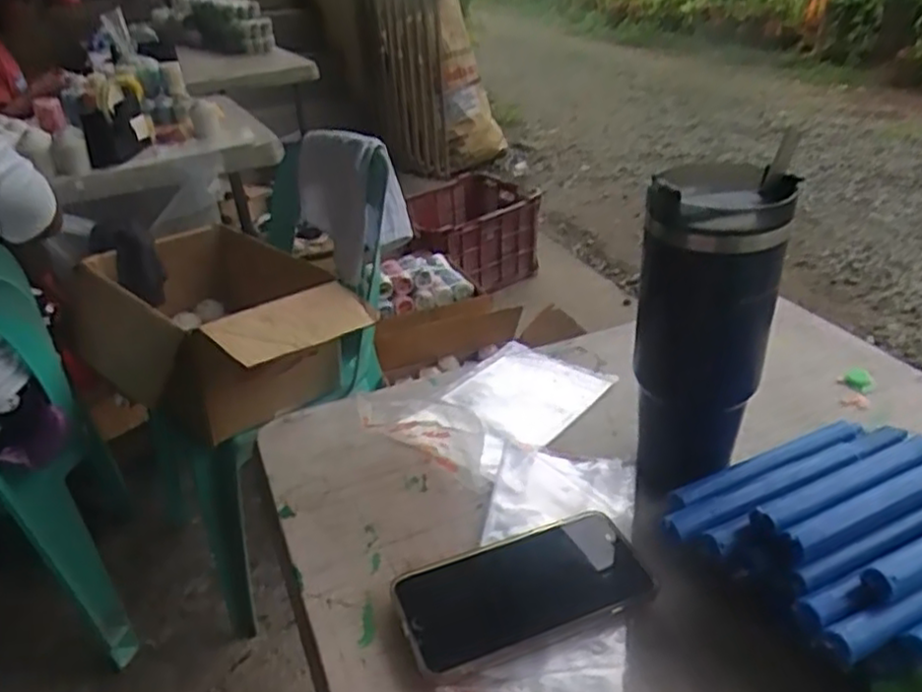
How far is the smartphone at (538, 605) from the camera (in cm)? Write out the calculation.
Edges: (404, 633), (635, 553)
True span parallel to the image plane ≈ 15.7 cm
Apparent span = √((635 − 404)² + (633 − 553)²) = 244 px
Focal length ≈ 710 px
Distance from the camera = focal length × true span / apparent span = 710 × 15.7 / 244 = 45.7 cm
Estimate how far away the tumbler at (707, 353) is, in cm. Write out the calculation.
Edges: (726, 162), (698, 478)
True span parallel to the image plane ≈ 21.8 cm
Apparent span = √((726 − 698)² + (478 − 162)²) = 317 px
Distance from the camera = focal length × true span / apparent span = 710 × 21.8 / 317 = 48.8 cm
